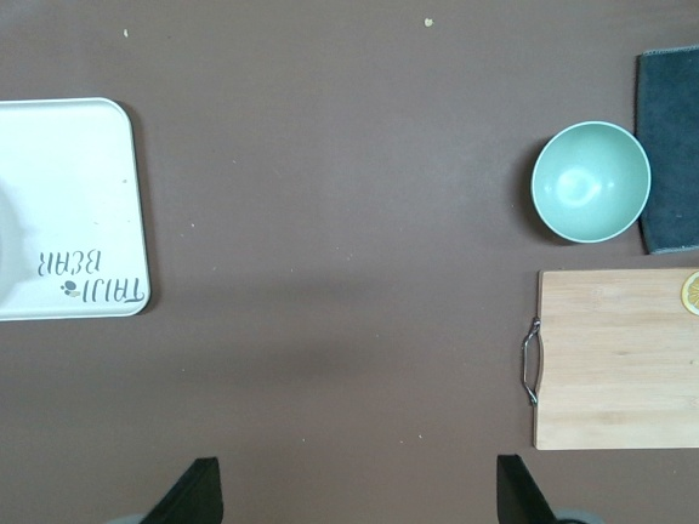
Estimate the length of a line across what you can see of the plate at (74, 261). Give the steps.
True span ≈ 26.9 cm
Edge pixels: (68, 100), (75, 317)
Span in the image = sqrt((75 - 68)^2 + (317 - 100)^2) = 217 px
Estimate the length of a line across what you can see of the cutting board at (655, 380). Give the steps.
True span ≈ 23.7 cm
Edge pixels: (654, 270), (656, 448)
Span in the image = sqrt((656 - 654)^2 + (448 - 270)^2) = 178 px
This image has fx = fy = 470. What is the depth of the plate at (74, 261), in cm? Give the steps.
Depth = focal length * true span / span in the image = 470 * 26.9 / 217 = 58.3 cm
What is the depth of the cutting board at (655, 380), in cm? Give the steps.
Depth = focal length * true span / span in the image = 470 * 23.7 / 178 = 62.6 cm
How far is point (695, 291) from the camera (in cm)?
57.9
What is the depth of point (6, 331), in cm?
61.1
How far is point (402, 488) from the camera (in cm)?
63.8
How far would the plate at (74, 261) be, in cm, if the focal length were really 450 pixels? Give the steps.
Depth = focal length * true span / span in the image = 450 * 26.9 / 217 = 55.8 cm
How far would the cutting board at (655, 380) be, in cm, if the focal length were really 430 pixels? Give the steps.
Depth = focal length * true span / span in the image = 430 * 23.7 / 178 = 57.3 cm
